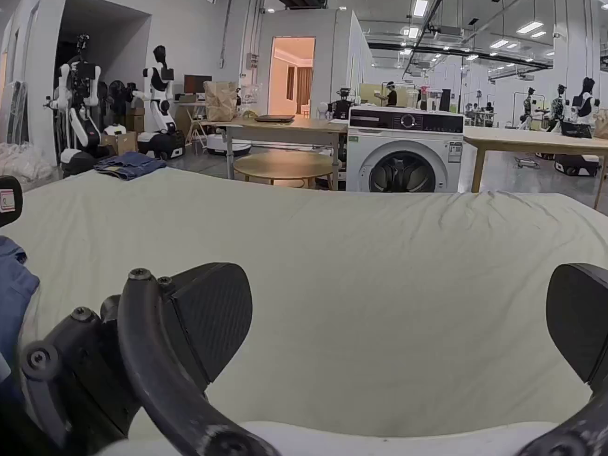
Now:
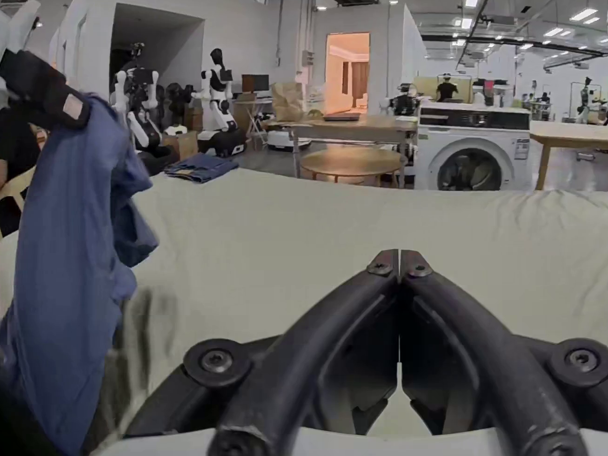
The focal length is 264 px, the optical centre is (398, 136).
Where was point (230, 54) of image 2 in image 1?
[174, 52]
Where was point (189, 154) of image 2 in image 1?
[124, 153]
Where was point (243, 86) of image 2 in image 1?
[185, 87]
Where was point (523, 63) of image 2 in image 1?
[468, 74]
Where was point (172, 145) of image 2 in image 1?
[111, 145]
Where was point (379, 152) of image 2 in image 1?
[316, 156]
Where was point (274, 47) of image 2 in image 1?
[219, 48]
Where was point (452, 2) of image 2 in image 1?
[401, 11]
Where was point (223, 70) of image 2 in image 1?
[165, 69]
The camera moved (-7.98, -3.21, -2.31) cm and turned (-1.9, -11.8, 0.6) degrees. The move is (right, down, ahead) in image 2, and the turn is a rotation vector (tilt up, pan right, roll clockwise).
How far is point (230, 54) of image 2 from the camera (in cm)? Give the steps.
In image 1: (174, 52)
Lens distortion: too large to triangulate
Depth: about 458.4 cm
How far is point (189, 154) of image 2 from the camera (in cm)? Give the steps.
In image 1: (124, 153)
Lens distortion: too large to triangulate
Depth: about 251.9 cm
